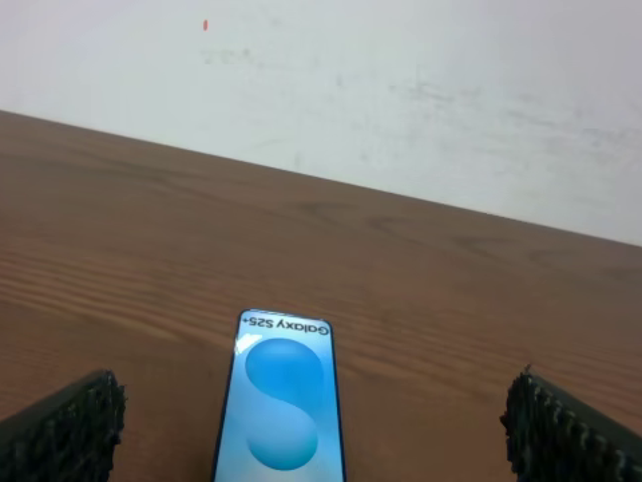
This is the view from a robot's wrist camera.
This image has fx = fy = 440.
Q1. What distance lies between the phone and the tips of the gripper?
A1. 7.5 inches

